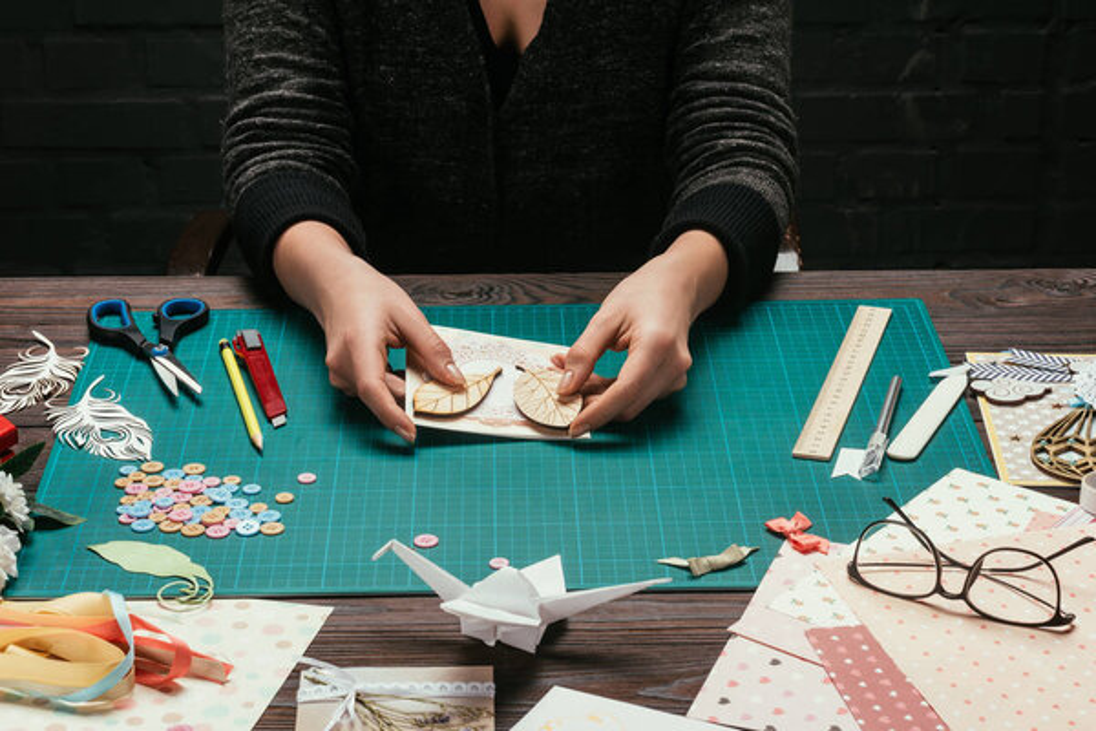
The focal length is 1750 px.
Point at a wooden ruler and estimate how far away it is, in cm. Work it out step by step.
Pixel: (843, 384)
Endpoints: (808, 457), (877, 307)
Size in pixels = √((877 − 808)² + (457 − 307)²) = 165 px
Physical size ≈ 11.5 cm
Depth = focal length × physical size / size in pixels = 1750 × 11.5 / 165 = 122.0 cm
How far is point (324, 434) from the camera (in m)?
1.175
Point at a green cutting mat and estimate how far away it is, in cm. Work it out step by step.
Pixel: (505, 483)
Endpoints: (44, 497), (972, 424)
Size in pixels = √((972 − 44)² + (497 − 424)²) = 931 px
Physical size ≈ 60.0 cm
Depth = focal length × physical size / size in pixels = 1750 × 60.0 / 931 = 112.8 cm
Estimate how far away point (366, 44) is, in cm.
146.2
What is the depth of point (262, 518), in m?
1.085
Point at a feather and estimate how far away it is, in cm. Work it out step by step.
Pixel: (101, 426)
Endpoints: (48, 408), (150, 444)
Size in pixels = √((150 − 48)² + (444 − 408)²) = 108 px
Physical size ≈ 7.2 cm
Depth = focal length × physical size / size in pixels = 1750 × 7.2 / 108 = 116.7 cm
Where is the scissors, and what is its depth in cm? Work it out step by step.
Pixel: (168, 335)
Endpoints: (88, 311), (200, 384)
Size in pixels = √((200 − 88)² + (384 − 311)²) = 134 px
Physical size ≈ 9.8 cm
Depth = focal length × physical size / size in pixels = 1750 × 9.8 / 134 = 128.0 cm
